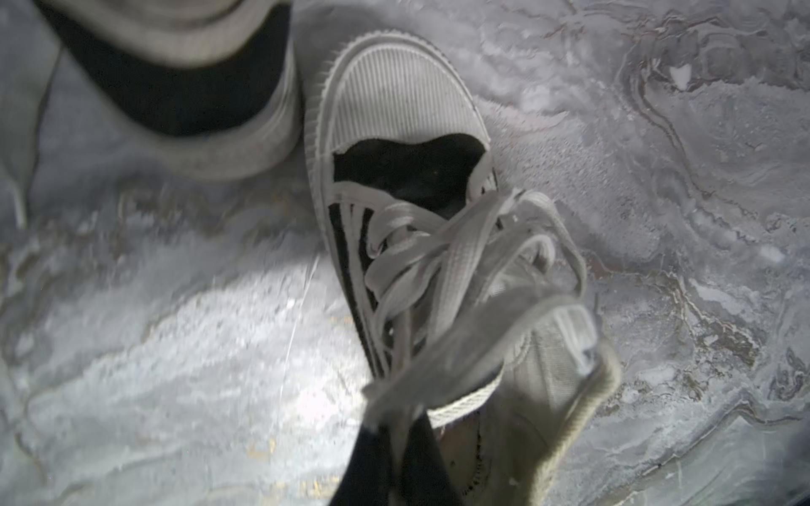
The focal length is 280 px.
Quick one: fingertip distance to the ribbed white toe cap located at (394, 96)? I need it in centimetres.
=> 12.8 cm
